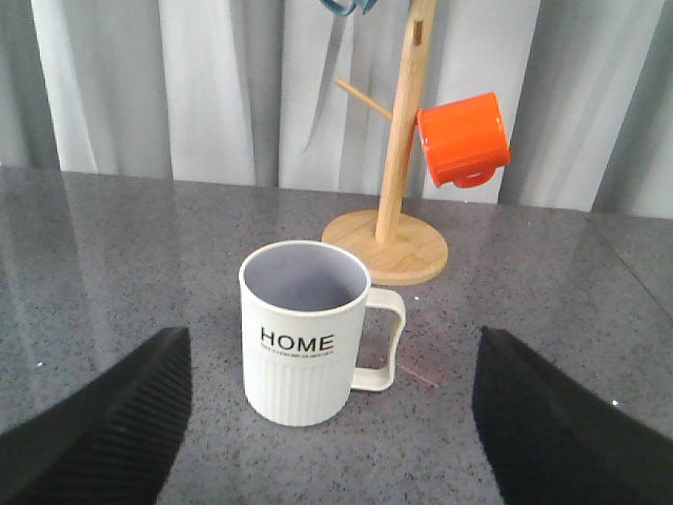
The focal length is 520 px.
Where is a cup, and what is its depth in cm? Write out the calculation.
Location: (307, 291)
Opposite edges: (319, 242), (327, 419)
Size in pixels = √((327 − 319)² + (419 − 242)²) = 177 px
Real size ≈ 11.9 cm
Distance = focal length × real size / size in pixels = 520 × 11.9 / 177 = 35.0 cm
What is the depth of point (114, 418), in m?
0.079
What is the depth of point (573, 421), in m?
0.078
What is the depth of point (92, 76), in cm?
59.5
